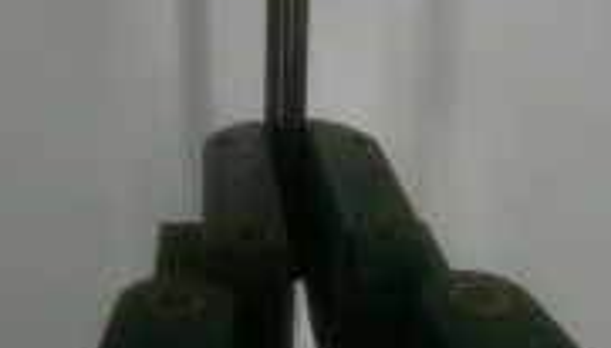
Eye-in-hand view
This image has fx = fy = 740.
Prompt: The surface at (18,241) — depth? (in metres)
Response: 0.161 m

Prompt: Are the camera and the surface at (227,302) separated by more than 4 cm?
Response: yes

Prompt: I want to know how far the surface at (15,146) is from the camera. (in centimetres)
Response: 15.8 cm

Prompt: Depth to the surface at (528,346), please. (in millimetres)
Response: 68 mm

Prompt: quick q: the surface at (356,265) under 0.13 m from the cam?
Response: yes

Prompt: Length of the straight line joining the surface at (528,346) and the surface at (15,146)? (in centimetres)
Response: 12.5 cm

